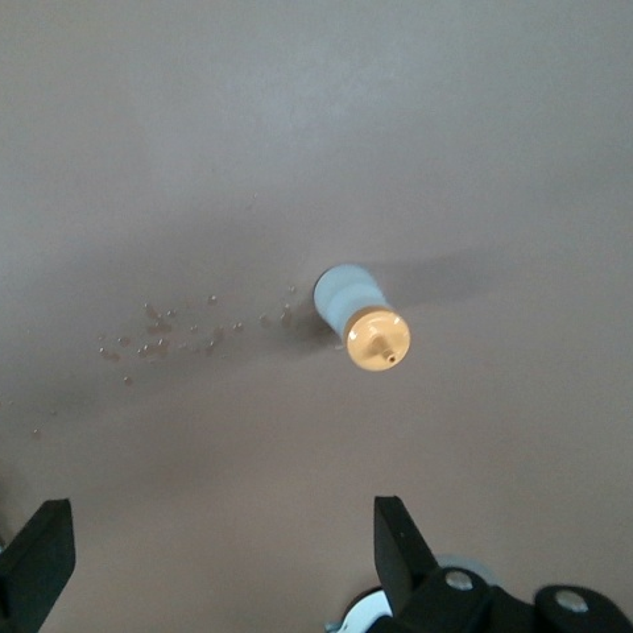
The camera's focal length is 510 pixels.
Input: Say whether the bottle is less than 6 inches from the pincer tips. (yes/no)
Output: No
